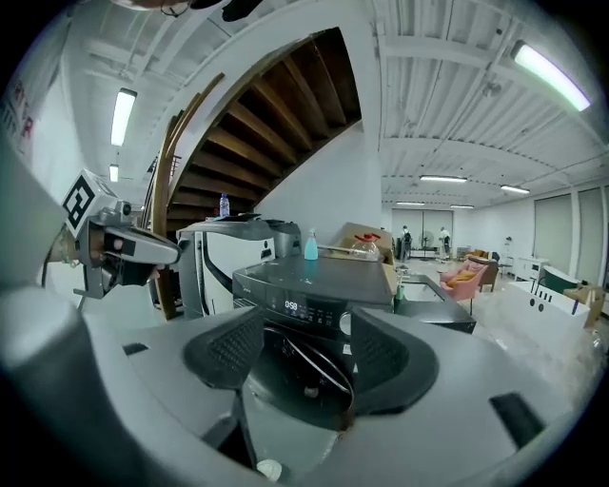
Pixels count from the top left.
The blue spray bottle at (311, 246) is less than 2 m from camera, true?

Yes.

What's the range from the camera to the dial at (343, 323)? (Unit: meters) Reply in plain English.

I'd say 0.339 m.

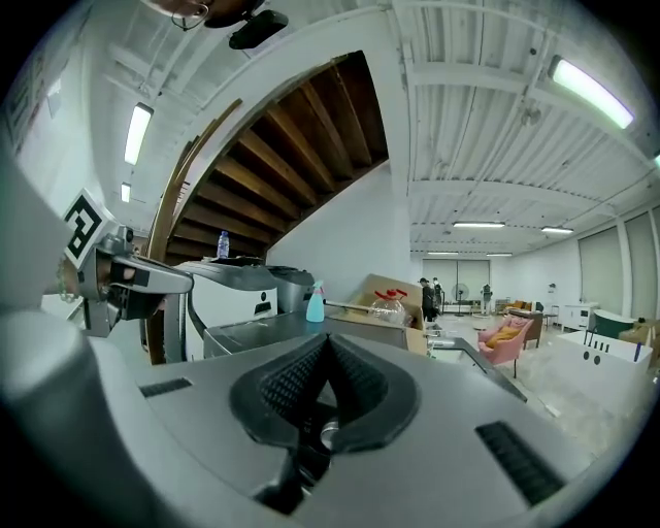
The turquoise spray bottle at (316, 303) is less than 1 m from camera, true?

Yes.

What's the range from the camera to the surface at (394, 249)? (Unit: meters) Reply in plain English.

I'd say 1.738 m.

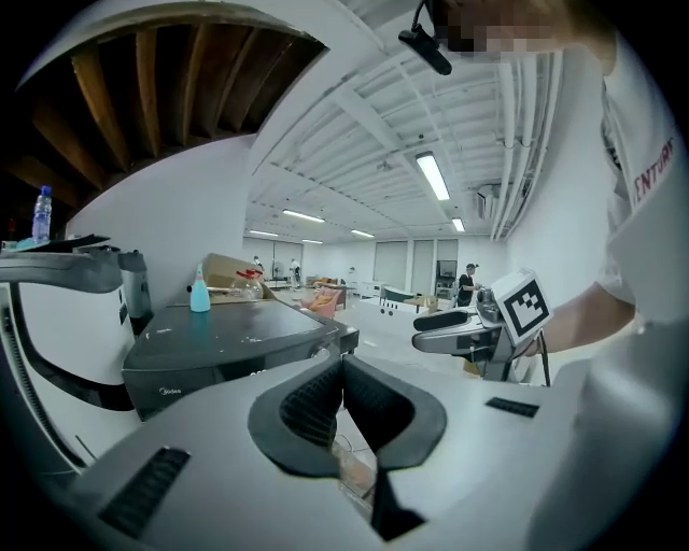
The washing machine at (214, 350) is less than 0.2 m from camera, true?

No.

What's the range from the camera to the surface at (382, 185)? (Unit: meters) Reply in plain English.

I'd say 2.680 m.

